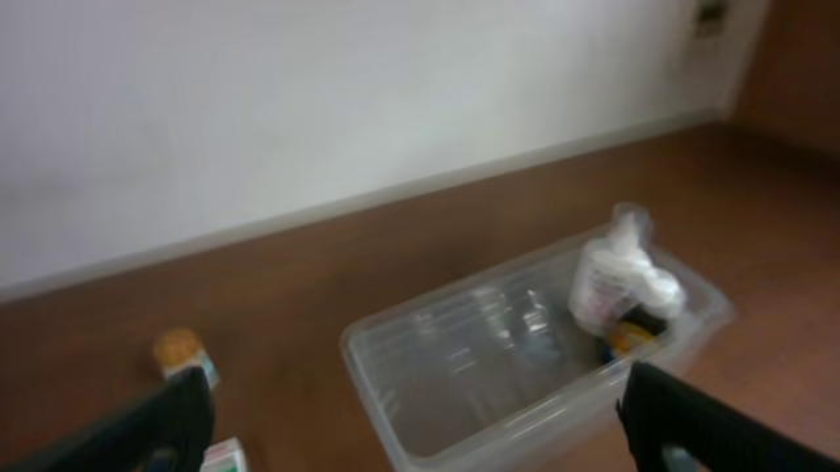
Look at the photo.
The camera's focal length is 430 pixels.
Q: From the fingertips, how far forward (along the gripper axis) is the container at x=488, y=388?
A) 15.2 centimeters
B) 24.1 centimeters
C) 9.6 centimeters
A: B)
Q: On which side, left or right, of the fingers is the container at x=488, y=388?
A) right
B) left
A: A)
